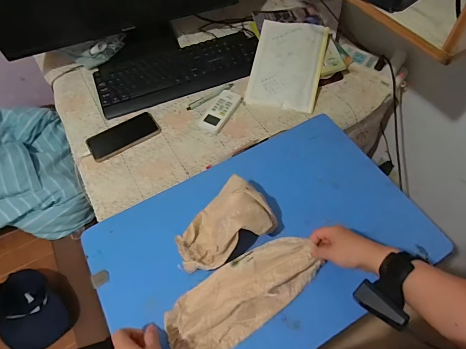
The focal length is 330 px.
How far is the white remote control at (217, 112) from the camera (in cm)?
83.0
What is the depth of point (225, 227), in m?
0.55
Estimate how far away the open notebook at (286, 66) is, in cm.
86.9
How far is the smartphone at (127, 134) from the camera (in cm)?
79.7
